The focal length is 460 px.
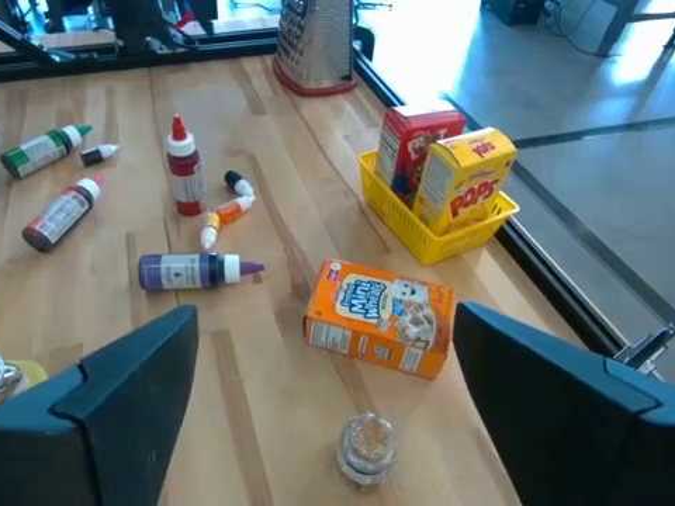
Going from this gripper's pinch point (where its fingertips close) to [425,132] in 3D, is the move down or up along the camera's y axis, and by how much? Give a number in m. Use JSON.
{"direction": "up", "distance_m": 0.138}

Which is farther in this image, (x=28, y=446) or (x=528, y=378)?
(x=528, y=378)

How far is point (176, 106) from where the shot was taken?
26.73 inches

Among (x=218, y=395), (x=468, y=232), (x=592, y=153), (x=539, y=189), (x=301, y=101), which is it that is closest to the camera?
(x=218, y=395)

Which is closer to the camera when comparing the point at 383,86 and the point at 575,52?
the point at 383,86

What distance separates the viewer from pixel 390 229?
533 millimetres

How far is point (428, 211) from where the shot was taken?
0.471 meters

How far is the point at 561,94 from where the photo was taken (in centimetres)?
267.4

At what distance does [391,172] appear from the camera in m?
0.493

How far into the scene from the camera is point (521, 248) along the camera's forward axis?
511mm

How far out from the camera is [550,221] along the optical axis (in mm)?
1902

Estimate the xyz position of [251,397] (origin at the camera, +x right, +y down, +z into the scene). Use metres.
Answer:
(-0.073, 0.120, 0.378)

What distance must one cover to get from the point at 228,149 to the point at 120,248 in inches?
8.37

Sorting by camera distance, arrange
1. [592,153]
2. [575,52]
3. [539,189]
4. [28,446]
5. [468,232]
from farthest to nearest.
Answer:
[575,52]
[592,153]
[539,189]
[468,232]
[28,446]

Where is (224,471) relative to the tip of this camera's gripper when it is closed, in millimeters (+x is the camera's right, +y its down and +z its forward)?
(-85, 146, 226)

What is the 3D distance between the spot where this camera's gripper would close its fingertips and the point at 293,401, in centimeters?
29.3

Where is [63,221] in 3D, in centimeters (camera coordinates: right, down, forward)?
(-29.0, -3.4, 45.8)

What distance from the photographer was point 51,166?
0.555 meters

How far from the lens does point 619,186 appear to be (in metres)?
2.115

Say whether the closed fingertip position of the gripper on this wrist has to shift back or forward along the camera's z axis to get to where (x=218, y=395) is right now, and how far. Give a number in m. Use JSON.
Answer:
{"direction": "forward", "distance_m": 0.265}

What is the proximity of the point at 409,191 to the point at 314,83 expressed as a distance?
0.317m

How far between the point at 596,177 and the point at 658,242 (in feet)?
1.328

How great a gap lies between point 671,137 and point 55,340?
2900 mm

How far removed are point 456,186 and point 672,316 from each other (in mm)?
1580

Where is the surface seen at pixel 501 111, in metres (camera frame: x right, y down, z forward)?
(0.854, -0.744, 2.479)

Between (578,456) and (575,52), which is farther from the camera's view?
(575,52)

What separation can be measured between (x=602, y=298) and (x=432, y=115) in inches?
57.19
